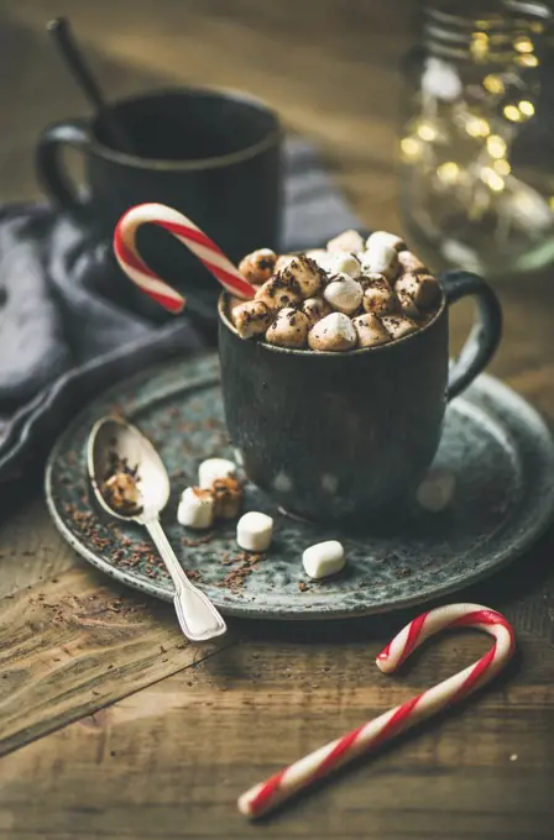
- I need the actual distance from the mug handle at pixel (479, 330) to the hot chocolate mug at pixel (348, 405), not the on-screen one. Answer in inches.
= 3.2
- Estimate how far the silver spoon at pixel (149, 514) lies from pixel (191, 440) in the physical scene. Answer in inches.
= 2.6
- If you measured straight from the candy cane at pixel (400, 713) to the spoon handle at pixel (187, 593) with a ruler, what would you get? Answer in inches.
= 3.6
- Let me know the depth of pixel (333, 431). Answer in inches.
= 25.3
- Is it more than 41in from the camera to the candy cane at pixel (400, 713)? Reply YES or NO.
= NO
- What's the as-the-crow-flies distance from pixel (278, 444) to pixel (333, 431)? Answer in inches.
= 0.9
